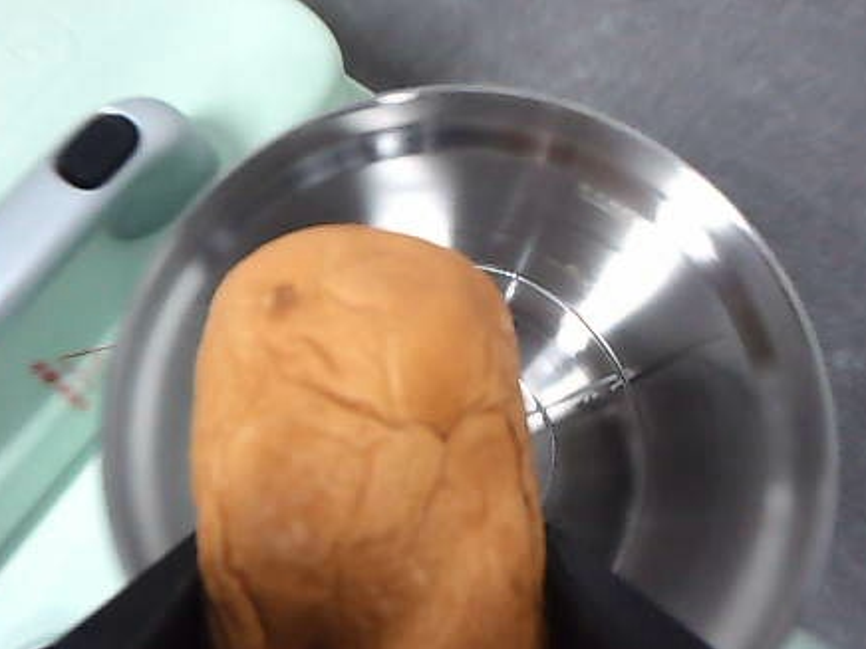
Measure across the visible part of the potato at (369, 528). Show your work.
True size ≈ 4.3 cm
Edges: (198, 538), (543, 518)
Size in pixels = √((543 − 198)² + (538 − 518)²) = 346 px
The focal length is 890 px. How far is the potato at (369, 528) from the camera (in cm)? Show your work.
Depth = focal length × true size / size in pixels = 890 × 4.3 / 346 = 11.1 cm
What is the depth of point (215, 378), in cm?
11.5
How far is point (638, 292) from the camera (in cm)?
22.0
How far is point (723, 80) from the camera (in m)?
0.370
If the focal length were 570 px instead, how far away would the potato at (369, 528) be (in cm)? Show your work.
Depth = focal length × true size / size in pixels = 570 × 4.3 / 346 = 7.1 cm
